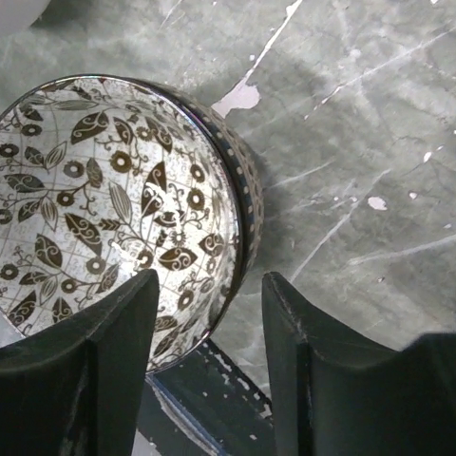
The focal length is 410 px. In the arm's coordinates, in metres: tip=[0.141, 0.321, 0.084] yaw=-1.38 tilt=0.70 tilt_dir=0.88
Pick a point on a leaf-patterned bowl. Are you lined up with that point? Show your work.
Leaf-patterned bowl: pixel (102, 199)
Going straight down, the gripper lands at: (223, 267)
Offset right in the image ≈ -0.077 m
Offset up in the image ≈ 0.012 m
Image right, in the arm's axes = (cos(yaw), sin(yaw)) = (cos(-1.38), sin(-1.38)) = (0.190, -0.982)
Image up, in the arm's axes = (-sin(yaw), cos(yaw)) = (0.982, 0.190)
Move = offset right × image right + offset up × image up = -0.077 × (0.190, -0.982) + 0.012 × (0.982, 0.190) = (-0.003, 0.078) m
Target = tip + move = (0.141, 0.321) + (-0.003, 0.078) = (0.138, 0.399) m
Length of the move = √((-0.003)² + 0.078²) = 0.078 m
Lined up (within 0.02 m)? 0.078 ≥ 0.02, so no
